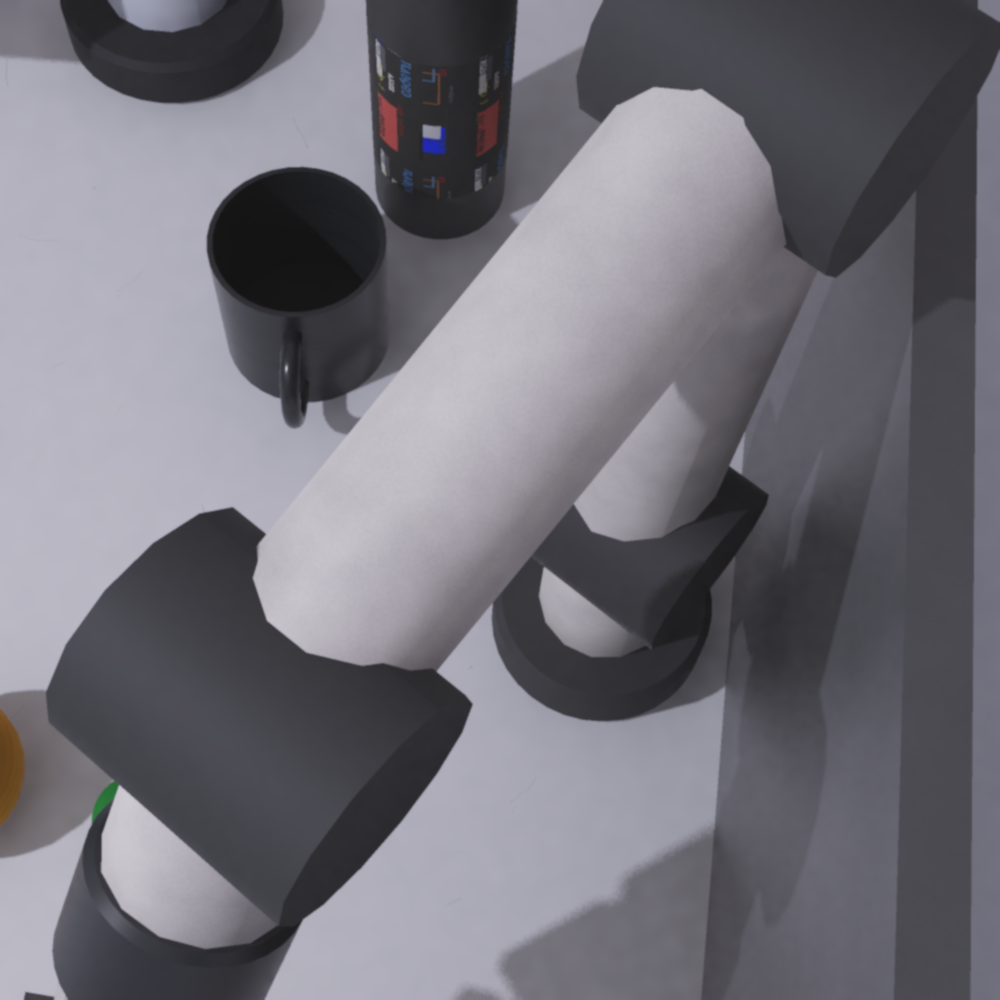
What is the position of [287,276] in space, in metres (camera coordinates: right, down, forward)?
(-0.120, -0.127, 0.897)

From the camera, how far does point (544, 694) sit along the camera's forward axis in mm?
782

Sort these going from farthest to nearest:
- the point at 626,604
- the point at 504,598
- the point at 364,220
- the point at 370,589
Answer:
the point at 364,220 > the point at 504,598 > the point at 626,604 > the point at 370,589

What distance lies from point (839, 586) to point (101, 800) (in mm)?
371

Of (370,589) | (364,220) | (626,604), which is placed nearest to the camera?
(370,589)

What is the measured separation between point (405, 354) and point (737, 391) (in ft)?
1.160

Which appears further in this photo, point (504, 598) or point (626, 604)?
point (504, 598)

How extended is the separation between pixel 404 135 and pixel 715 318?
425 mm

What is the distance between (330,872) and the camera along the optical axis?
1.480 feet

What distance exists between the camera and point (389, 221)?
0.920 m

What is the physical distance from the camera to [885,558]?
491mm

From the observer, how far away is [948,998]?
0.413m

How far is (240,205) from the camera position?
828 millimetres

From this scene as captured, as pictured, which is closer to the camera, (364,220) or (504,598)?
(504,598)

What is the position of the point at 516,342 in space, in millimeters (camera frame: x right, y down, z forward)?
(5, -43, 434)

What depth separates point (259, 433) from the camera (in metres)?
0.859

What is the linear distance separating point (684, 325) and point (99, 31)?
0.605 m

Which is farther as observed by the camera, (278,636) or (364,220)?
(364,220)

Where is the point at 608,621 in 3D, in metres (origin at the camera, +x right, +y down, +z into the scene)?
(0.050, 0.056, 0.731)

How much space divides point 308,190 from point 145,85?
162 mm

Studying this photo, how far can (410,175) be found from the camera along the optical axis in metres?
0.866

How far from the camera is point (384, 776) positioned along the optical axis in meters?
0.429

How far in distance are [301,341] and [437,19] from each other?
6.73 inches
